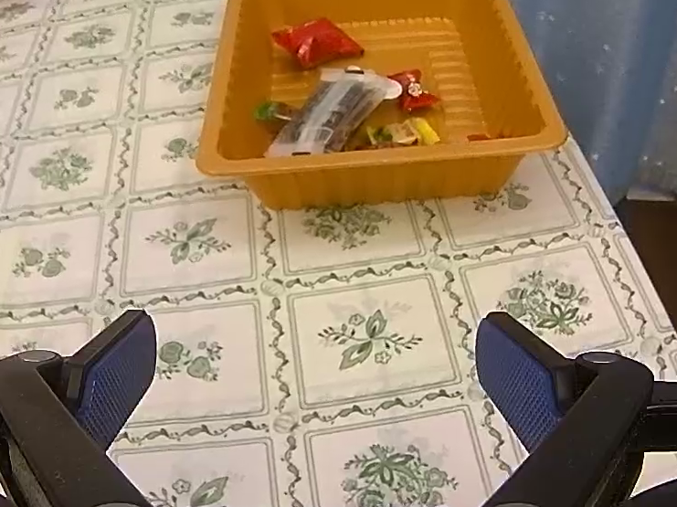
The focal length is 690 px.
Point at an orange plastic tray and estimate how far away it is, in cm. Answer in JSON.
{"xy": [432, 7], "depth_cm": 58.2}
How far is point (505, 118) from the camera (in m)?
0.449
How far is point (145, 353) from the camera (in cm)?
11.7
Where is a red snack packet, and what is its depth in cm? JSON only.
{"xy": [315, 40], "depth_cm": 53.0}
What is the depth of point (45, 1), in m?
0.676
